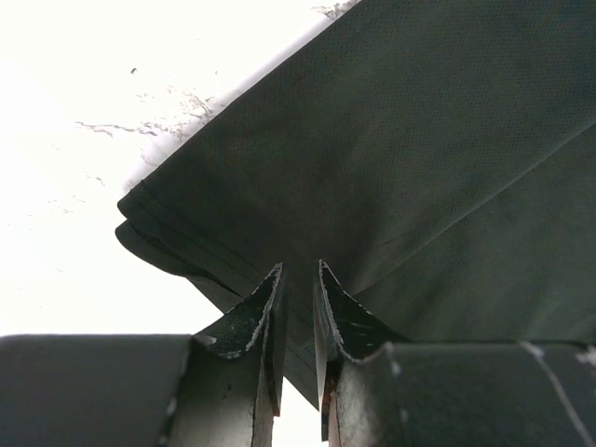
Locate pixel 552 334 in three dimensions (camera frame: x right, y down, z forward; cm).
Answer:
(16.3, 7.2, 23.6)

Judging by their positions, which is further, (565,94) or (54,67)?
(565,94)

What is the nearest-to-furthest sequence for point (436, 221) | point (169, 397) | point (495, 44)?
point (169, 397) → point (495, 44) → point (436, 221)

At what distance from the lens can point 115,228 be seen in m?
0.156

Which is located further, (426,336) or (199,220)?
(426,336)

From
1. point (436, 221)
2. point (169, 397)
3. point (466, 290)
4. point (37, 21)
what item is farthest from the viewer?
point (466, 290)

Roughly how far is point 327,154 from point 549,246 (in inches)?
5.58

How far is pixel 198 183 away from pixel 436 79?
112mm

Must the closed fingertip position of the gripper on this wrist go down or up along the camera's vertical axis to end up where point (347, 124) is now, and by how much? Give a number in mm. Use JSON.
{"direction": "up", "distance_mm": 63}

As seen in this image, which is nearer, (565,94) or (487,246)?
(565,94)

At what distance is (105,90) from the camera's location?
0.463ft

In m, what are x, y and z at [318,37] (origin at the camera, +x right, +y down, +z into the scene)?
(0.006, -0.074, 0.143)

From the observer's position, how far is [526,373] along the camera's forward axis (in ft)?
0.104

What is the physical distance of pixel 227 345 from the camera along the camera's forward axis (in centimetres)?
7.1

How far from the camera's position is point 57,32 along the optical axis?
131 mm

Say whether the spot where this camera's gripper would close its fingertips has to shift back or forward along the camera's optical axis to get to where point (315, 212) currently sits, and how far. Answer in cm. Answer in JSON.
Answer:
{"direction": "forward", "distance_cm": 2.6}

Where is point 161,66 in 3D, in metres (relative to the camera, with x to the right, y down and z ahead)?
(-0.055, -0.061, 0.140)

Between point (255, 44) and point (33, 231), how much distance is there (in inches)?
4.96

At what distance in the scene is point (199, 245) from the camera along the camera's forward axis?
6.66 inches

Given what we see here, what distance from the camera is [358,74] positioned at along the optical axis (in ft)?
0.499

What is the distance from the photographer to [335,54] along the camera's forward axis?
147mm

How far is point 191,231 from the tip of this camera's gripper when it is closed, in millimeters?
54

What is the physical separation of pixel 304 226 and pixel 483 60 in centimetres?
10.8

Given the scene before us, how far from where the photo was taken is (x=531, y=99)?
0.166 meters

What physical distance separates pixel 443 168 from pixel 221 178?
0.105 m

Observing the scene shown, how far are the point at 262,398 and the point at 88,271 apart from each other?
14.3 cm

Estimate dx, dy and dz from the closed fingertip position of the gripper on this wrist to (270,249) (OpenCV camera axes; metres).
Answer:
(-0.014, -0.007, 0.030)
